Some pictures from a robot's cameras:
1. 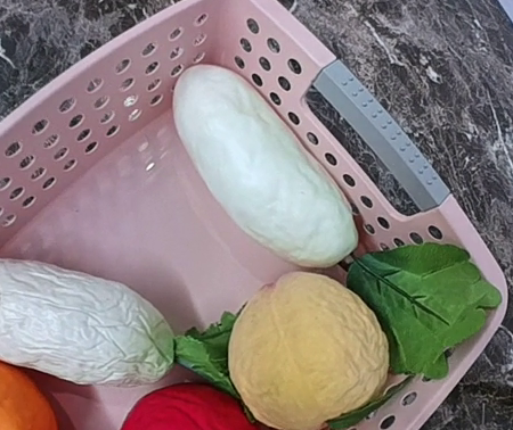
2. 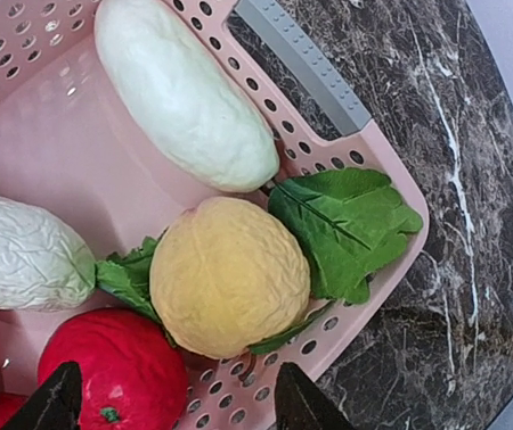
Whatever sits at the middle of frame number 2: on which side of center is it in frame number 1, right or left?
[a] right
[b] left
[a]
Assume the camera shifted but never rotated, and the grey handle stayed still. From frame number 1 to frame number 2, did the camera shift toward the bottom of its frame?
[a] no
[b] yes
[b]
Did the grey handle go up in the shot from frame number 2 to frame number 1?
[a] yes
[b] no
[b]
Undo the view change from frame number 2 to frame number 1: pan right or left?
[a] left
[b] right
[b]
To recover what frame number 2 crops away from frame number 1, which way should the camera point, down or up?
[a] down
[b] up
[b]
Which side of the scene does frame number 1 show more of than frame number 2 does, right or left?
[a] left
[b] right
[a]
